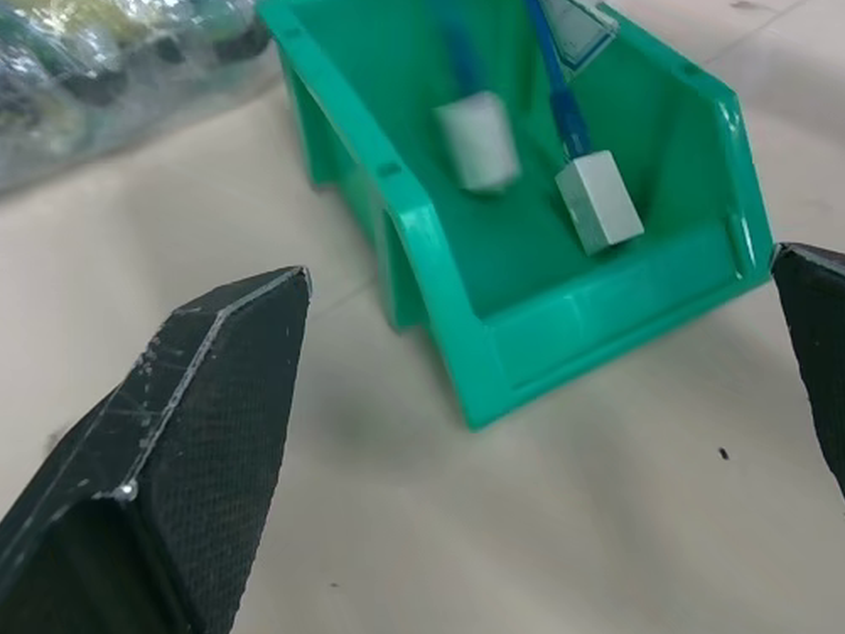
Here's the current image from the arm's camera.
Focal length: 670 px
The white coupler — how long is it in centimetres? 3.4 cm.
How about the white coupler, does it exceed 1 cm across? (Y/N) Y.
